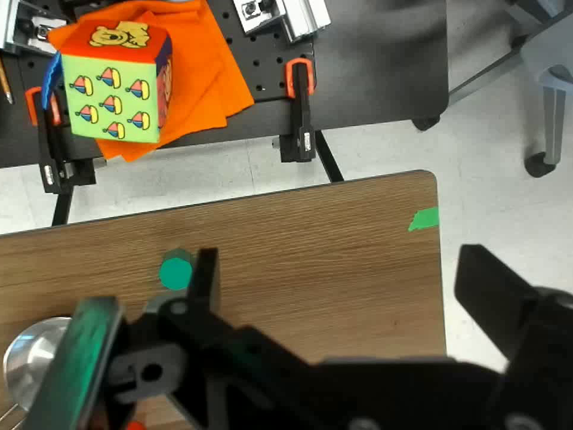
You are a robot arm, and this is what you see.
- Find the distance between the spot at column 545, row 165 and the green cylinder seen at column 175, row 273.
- 120.3 centimeters
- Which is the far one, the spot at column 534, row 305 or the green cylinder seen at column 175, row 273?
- the green cylinder seen at column 175, row 273
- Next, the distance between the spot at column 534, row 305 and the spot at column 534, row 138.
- 139.1 centimeters
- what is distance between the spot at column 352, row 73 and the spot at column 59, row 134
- 35.1 centimeters
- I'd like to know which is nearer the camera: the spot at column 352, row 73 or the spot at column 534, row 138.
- the spot at column 352, row 73
